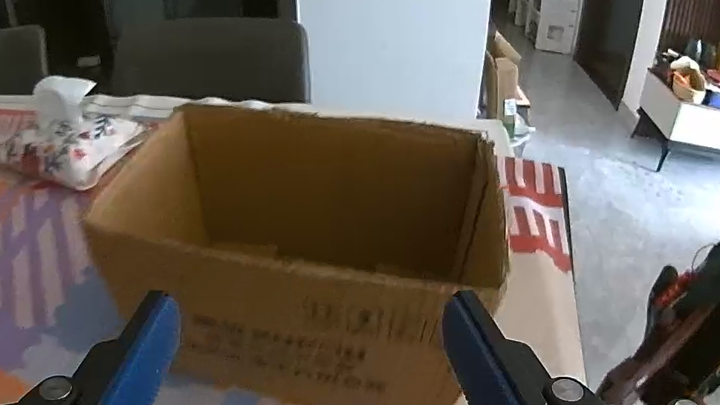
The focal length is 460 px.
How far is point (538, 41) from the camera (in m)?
3.149
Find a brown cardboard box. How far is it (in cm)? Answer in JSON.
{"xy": [310, 244], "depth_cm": 39.5}
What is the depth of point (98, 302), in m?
0.373
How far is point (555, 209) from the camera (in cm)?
47.8
